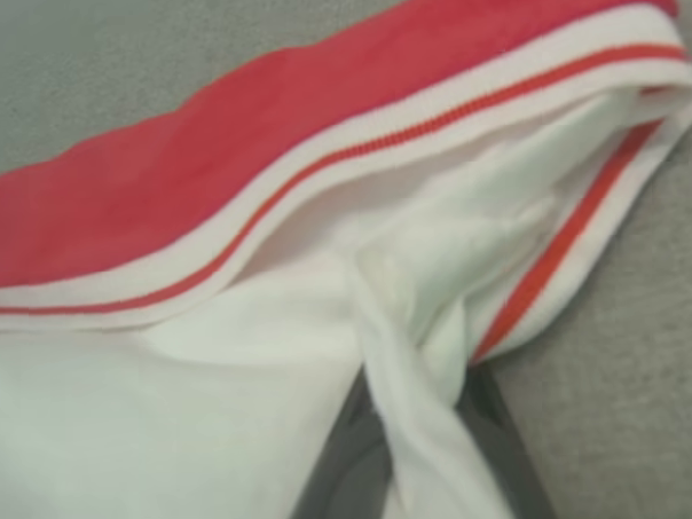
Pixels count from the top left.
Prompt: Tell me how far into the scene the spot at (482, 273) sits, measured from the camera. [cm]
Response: 8.4 centimeters

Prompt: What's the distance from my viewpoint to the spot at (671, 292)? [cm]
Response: 7.5 centimeters

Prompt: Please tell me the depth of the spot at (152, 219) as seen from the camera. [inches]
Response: 5.2 inches

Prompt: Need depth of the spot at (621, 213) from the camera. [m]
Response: 0.084 meters

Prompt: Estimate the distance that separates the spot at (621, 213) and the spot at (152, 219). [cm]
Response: 9.8 centimeters

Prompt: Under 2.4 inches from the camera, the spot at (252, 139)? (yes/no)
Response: no

